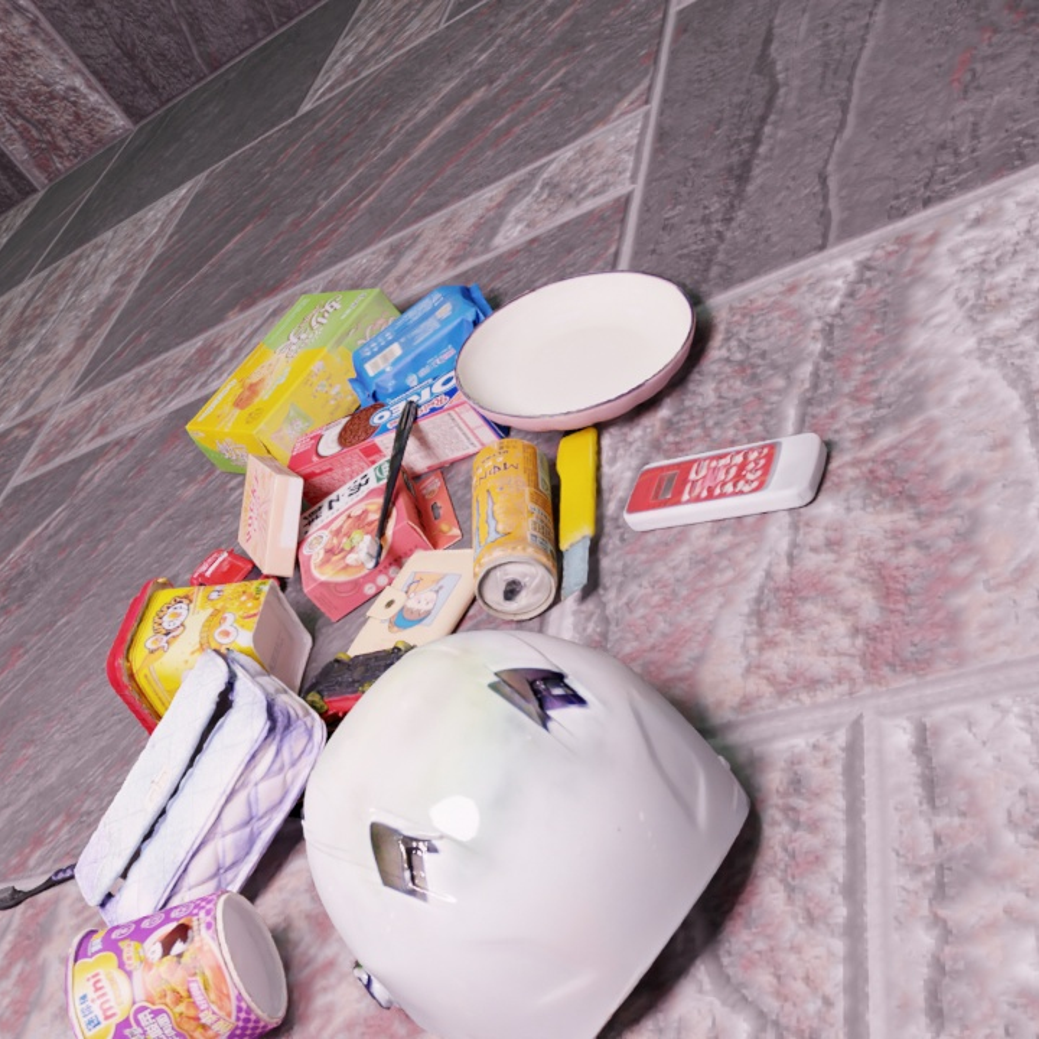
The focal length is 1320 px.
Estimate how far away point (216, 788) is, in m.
0.865
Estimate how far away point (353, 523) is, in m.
1.060
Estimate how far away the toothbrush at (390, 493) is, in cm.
105.1
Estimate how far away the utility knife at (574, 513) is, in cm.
95.3
